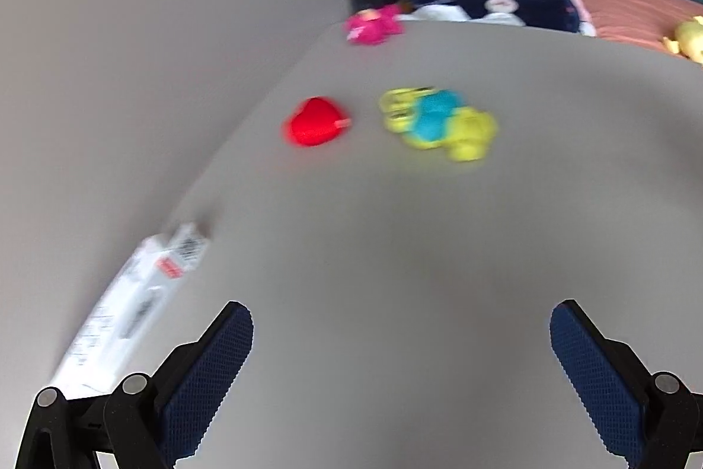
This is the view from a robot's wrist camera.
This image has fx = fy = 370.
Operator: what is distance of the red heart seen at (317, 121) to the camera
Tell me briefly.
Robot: It's 26.9 centimetres away.
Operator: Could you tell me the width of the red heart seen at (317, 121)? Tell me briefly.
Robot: It's about 4.3 centimetres across.
